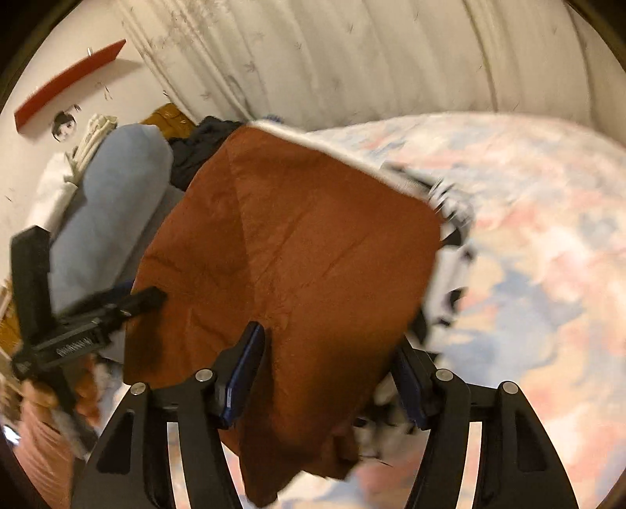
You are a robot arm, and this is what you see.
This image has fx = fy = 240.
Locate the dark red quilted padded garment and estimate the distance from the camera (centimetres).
This image doesn't seem to have a dark red quilted padded garment in it.
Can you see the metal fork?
No
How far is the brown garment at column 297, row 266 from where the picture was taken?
12.7 cm
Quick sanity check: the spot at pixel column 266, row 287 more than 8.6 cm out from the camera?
Yes
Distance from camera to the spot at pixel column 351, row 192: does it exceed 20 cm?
No
